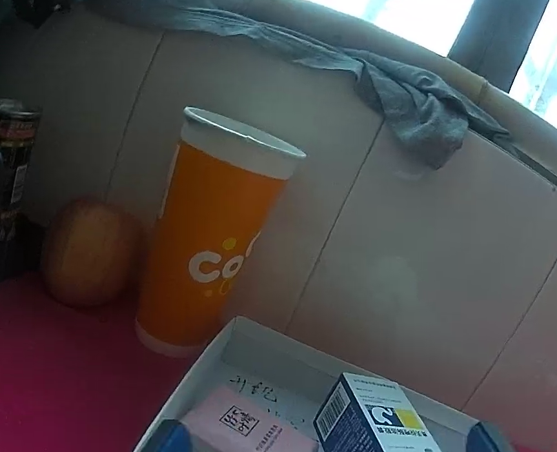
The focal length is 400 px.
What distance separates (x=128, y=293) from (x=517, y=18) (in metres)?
0.503

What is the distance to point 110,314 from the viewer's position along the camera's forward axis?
287 mm

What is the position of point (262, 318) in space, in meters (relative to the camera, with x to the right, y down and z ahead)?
(-0.014, 0.079, 0.336)

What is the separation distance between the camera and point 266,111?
303 mm

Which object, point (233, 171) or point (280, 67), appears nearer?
point (233, 171)

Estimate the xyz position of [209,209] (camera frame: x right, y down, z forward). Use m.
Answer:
(-0.041, -0.011, 0.235)

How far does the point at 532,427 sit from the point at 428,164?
308 mm

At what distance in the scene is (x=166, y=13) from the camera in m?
0.291

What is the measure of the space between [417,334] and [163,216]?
9.09 inches

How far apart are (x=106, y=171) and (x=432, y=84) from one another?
0.278 metres

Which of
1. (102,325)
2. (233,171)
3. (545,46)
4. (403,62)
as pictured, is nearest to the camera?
(233,171)

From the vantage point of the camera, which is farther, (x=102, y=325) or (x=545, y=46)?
(x=545, y=46)

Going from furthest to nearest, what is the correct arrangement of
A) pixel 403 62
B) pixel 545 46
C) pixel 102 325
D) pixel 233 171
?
pixel 545 46, pixel 403 62, pixel 102 325, pixel 233 171

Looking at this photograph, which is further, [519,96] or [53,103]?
[519,96]

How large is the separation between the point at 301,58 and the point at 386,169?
109mm

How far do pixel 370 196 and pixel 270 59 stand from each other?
0.440ft

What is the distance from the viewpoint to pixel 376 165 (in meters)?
0.300

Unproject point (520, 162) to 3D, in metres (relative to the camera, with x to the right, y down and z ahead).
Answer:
(0.196, -0.063, 0.285)

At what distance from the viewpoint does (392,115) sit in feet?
0.923

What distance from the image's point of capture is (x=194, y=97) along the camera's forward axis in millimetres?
307

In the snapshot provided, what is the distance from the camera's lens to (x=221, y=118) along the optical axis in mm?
288

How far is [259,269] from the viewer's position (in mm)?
328

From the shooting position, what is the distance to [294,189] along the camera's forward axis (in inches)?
12.29
